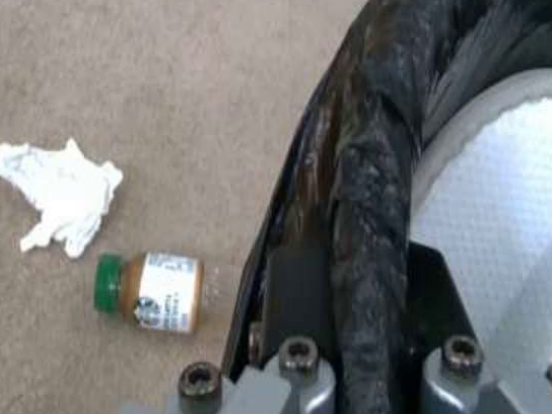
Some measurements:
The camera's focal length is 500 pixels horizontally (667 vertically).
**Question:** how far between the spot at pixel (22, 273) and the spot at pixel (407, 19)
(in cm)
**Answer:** Roughly 44.7 cm.

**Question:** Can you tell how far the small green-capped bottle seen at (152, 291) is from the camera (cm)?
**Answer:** I'd say 43.5 cm.

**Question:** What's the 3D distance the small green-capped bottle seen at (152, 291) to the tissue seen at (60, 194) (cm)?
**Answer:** 13.0 cm or so.

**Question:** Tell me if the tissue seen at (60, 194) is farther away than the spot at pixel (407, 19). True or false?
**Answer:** True

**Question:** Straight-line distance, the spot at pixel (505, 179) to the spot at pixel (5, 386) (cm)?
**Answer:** ~40.3 cm

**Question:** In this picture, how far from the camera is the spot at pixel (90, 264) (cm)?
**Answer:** 48.4 cm.

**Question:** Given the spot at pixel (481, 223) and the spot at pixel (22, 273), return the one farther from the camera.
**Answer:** I'd go with the spot at pixel (22, 273).

